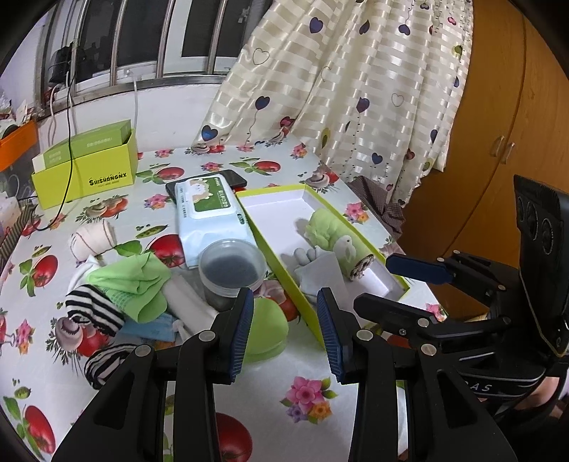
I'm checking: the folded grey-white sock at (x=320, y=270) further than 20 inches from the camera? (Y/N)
N
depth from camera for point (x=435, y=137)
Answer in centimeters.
around 67.8 centimeters
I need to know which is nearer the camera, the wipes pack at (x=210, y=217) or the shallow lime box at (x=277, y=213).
the wipes pack
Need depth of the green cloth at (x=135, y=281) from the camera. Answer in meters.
around 0.185 meters
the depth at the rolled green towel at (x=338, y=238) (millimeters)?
around 304 millimeters
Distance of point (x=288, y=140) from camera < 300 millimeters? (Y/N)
N
